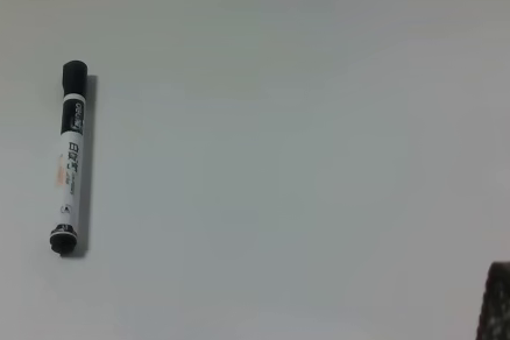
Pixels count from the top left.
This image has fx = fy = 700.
How far must the end effector move forward until its tips are level with the pen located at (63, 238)?
[1] 247 mm
[2] 872 mm
[3] 464 mm
[1]
How far across, left or right, is the pen from the jaws?
[1] left 70 mm
[2] right 70 mm
[1]
